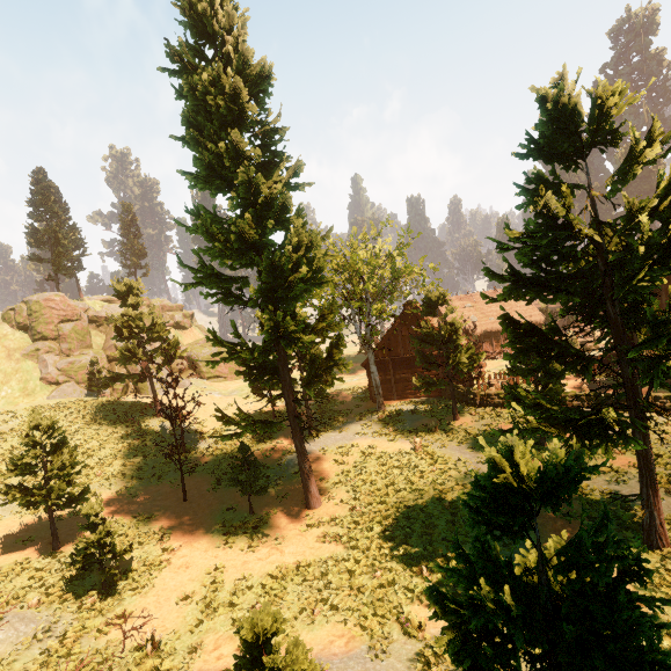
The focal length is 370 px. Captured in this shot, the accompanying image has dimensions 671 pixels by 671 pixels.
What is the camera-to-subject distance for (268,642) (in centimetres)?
639

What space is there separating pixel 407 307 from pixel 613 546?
26.8m

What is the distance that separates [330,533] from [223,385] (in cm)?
3056

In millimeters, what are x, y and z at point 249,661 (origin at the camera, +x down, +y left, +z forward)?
(5694, 1497, 6388)

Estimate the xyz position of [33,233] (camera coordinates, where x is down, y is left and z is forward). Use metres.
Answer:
(-12.24, 36.45, 44.82)

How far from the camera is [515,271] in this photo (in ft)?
38.6

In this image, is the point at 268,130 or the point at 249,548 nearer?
the point at 249,548

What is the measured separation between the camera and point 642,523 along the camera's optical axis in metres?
11.6

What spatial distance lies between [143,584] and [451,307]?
67.9 feet

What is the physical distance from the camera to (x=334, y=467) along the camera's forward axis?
2146 centimetres

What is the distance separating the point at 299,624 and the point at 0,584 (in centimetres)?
1207

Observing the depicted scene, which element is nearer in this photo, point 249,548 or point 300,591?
point 300,591

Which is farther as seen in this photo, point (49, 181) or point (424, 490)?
point (49, 181)

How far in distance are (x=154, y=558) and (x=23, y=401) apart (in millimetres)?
26862

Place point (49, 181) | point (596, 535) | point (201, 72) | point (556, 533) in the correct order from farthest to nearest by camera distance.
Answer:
point (49, 181)
point (201, 72)
point (556, 533)
point (596, 535)

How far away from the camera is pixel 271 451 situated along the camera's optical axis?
80.1 feet

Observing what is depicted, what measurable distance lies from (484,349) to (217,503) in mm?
35903

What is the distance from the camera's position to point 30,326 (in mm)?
37221

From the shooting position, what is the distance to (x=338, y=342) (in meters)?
19.4

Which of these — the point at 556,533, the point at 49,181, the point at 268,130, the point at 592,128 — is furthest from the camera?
the point at 49,181

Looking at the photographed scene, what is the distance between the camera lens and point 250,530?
17.3 meters

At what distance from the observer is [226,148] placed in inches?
616

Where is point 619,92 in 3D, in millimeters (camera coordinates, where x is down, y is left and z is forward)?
(-6596, -7710, 10184)
